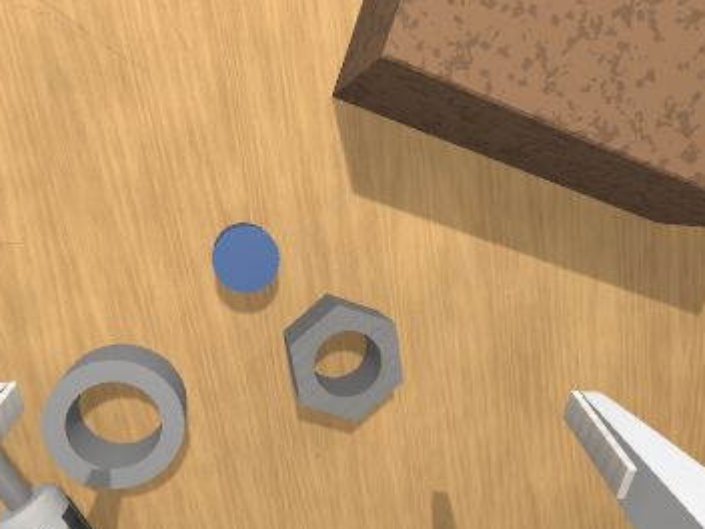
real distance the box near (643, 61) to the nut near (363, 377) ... 130 mm.
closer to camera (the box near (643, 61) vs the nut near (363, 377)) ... The box.
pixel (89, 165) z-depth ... 176 mm.
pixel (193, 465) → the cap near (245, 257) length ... 89 mm.
